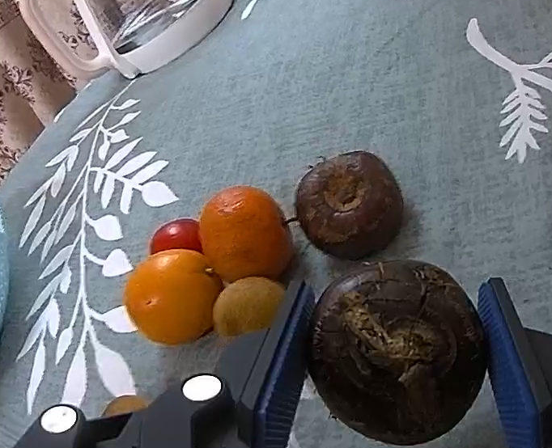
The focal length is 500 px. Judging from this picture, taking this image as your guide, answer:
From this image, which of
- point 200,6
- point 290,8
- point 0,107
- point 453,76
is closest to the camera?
point 453,76

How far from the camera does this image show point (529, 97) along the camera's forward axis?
18.3 cm

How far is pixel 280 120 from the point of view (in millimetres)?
276

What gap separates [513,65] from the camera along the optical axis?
7.85 inches

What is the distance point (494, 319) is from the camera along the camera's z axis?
0.325ft

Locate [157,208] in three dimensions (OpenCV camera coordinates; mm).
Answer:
(-70, -8, 289)

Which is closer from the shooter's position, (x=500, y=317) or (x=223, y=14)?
(x=500, y=317)

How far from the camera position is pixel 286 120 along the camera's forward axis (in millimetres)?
271

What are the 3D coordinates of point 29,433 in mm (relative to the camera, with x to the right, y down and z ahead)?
(-44, 36, 74)

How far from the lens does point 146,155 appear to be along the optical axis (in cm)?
34.1

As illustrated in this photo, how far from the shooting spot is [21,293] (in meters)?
0.33

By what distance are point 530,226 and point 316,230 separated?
76 millimetres

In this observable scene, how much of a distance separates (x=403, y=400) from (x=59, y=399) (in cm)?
19.9

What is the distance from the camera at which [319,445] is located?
14.6cm

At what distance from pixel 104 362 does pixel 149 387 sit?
39mm

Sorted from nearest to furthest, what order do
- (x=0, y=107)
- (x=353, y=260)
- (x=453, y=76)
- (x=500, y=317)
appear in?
(x=500, y=317)
(x=353, y=260)
(x=453, y=76)
(x=0, y=107)

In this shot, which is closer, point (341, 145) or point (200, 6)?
point (341, 145)

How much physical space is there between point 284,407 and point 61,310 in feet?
0.75

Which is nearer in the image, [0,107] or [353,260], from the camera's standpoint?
[353,260]

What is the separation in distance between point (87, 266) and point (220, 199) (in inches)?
5.57

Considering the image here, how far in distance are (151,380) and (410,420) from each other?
13.6 centimetres

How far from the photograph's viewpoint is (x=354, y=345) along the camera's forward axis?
0.336ft

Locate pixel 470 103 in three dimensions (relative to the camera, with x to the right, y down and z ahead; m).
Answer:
(0.084, -0.052, 0.201)
